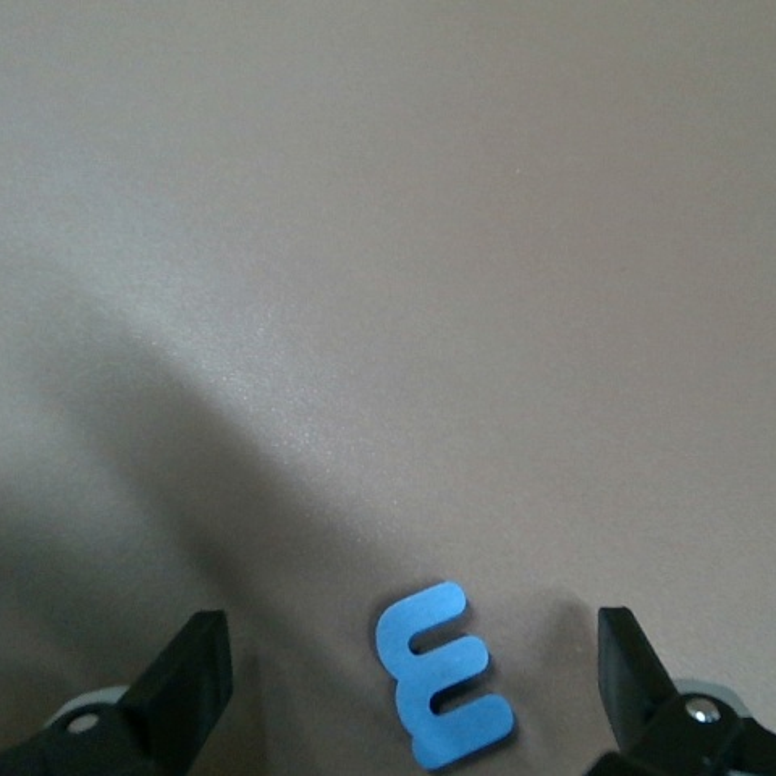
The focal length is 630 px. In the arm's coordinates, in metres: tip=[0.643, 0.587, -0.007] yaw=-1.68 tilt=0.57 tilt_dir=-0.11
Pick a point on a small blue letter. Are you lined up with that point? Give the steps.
Small blue letter: at (447, 736)
Going straight down, the gripper lands at: (415, 618)
Error right in the image ≈ 0.008 m
Error up in the image ≈ -0.026 m
Image right, in the arm's axes = (cos(yaw), sin(yaw)) = (cos(-1.68), sin(-1.68)) = (-0.109, -0.994)
Image up, in the arm's axes = (-sin(yaw), cos(yaw)) = (0.994, -0.109)
Move = error right * image right + error up * image up = 0.008 * (-0.109, -0.994) + (-0.026) * (0.994, -0.109) = (-0.027, -0.005) m
New position = tip + move = (0.643, 0.587) + (-0.027, -0.005) = (0.616, 0.582) m
Distance to move = sqrt((-0.027)^2 + (-0.005)^2) = 0.027 m
Lined up (within 0.02 m)? 0.027 >= 0.02, so no
